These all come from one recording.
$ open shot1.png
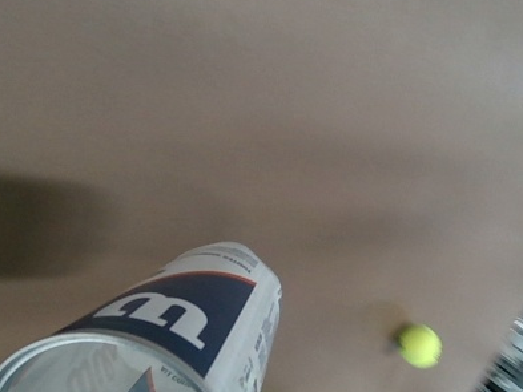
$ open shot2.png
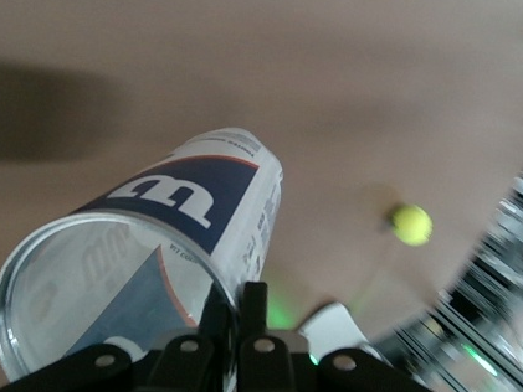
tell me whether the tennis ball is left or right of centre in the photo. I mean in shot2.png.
Right.
